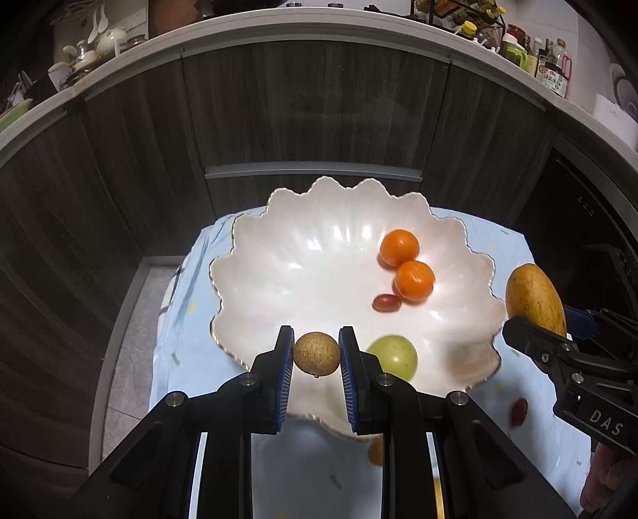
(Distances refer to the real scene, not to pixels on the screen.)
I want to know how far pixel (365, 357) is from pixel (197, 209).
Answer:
About 713 mm
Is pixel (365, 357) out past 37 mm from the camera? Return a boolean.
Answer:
True
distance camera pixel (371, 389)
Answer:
About 72 mm
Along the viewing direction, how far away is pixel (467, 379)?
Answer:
About 159 mm
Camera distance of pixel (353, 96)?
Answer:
About 424 mm
